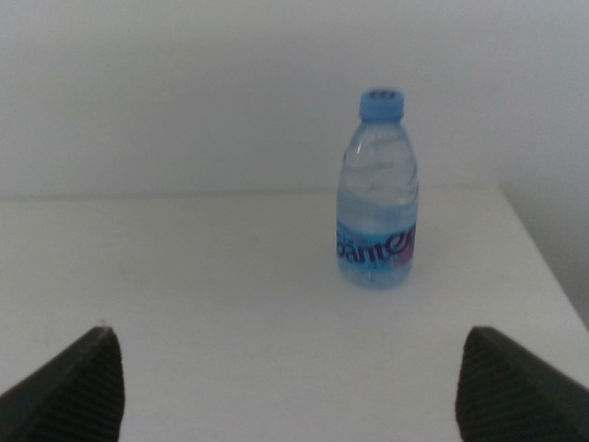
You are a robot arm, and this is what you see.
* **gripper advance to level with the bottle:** 30.7cm.
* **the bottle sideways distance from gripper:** Right 8.4cm.
